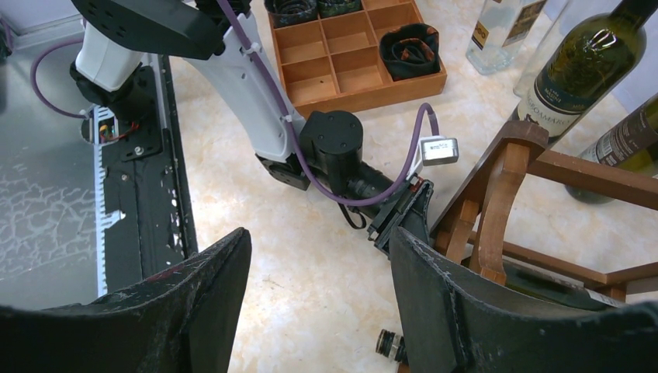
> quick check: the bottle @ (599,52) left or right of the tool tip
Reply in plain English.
The bottle @ (599,52) is positioned to the gripper's right.
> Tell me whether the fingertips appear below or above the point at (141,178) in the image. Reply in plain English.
In the image, the fingertips are below the point at (141,178).
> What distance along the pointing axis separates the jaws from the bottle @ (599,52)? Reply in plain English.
Looking down the gripper's axis, the fingertips are behind the bottle @ (599,52) by 9.7 in.
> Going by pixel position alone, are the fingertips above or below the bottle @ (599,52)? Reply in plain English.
In the image, the fingertips are below the bottle @ (599,52).
